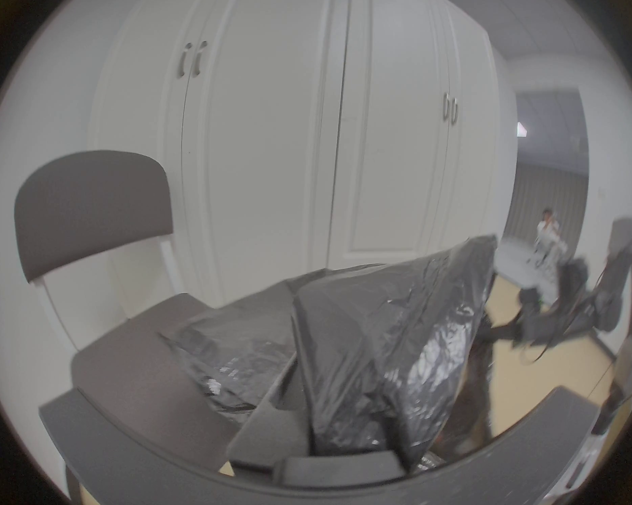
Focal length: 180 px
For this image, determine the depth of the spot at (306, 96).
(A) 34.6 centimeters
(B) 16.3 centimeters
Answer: A
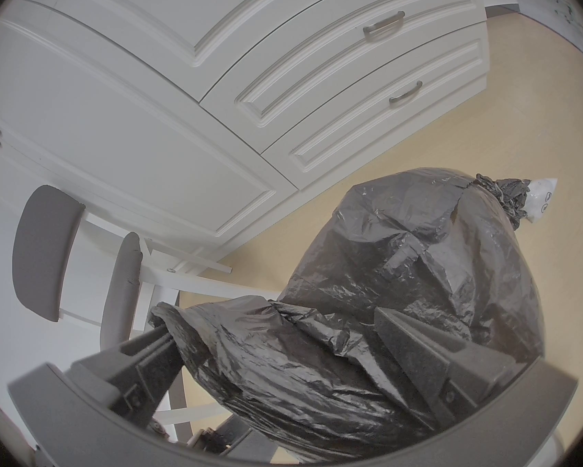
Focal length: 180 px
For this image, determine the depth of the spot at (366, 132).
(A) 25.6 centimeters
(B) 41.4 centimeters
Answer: B
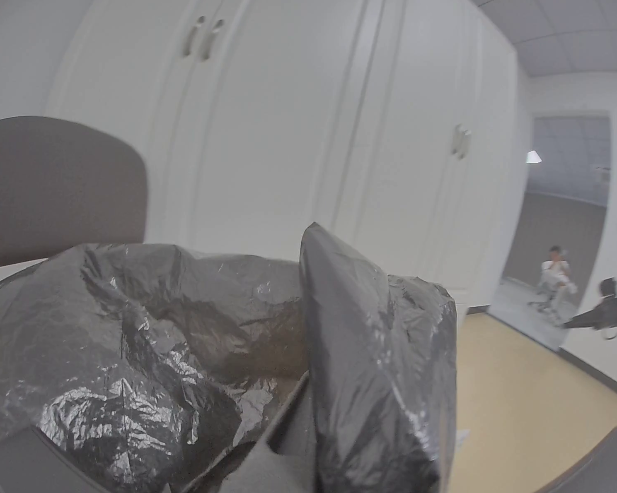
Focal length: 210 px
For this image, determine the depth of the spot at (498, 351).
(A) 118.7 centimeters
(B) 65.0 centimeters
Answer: A
